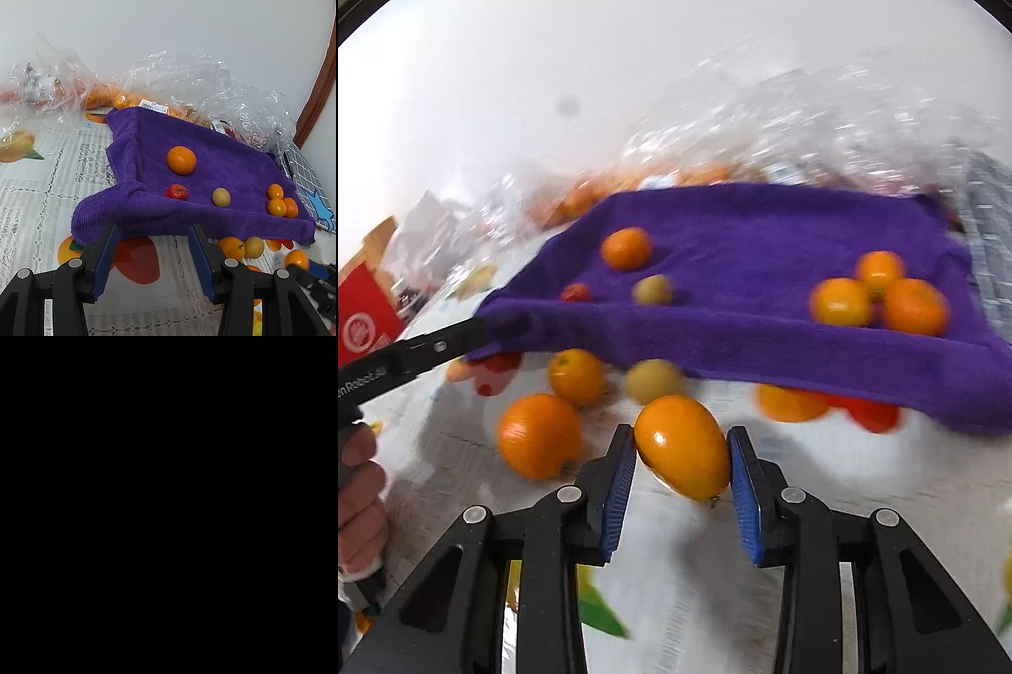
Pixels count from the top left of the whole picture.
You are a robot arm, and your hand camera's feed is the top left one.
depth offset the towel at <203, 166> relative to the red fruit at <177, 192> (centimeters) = 10
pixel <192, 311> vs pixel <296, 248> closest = pixel <192, 311>
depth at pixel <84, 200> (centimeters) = 13
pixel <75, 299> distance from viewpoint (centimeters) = 5
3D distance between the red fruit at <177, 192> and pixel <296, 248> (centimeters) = 24
